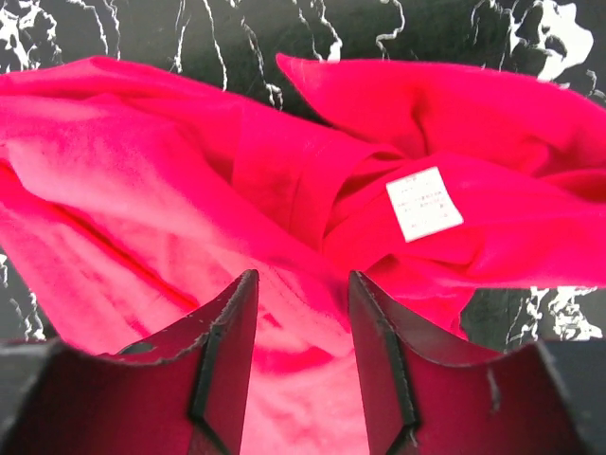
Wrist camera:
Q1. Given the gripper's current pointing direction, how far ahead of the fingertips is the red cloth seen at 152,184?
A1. Roughly 0.045 m

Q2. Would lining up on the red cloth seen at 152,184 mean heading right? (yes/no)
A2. No

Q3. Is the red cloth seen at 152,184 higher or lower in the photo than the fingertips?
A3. Higher

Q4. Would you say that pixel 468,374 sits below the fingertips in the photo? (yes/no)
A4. Yes

